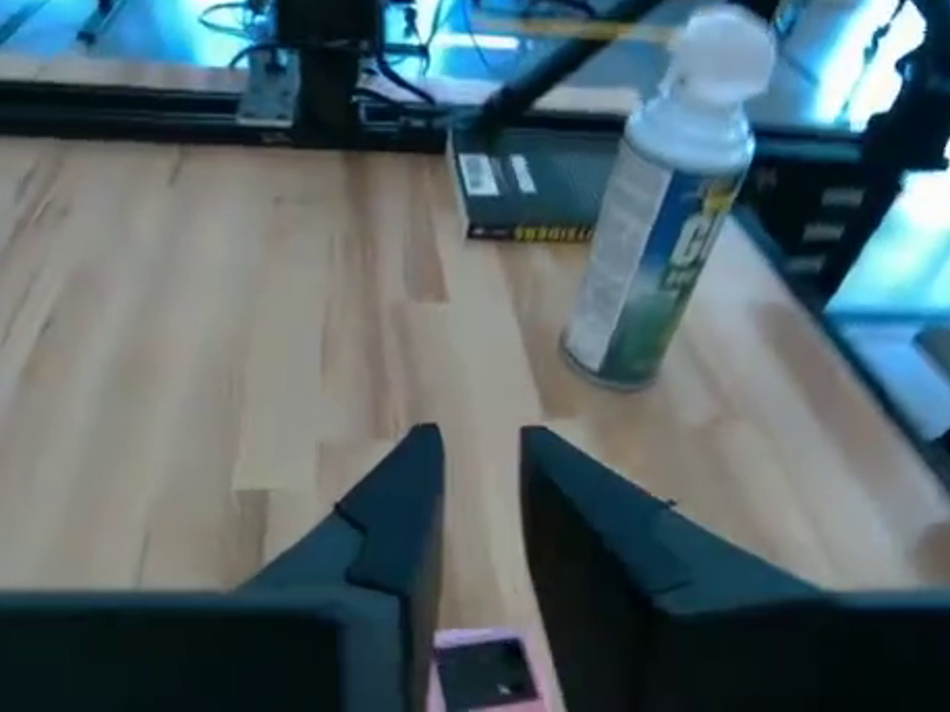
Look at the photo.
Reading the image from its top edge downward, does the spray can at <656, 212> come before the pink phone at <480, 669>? yes
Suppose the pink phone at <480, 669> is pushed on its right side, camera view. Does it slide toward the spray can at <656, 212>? no
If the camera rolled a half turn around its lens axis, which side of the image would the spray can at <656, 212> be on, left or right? left
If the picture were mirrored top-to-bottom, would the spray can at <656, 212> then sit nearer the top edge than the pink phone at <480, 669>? no
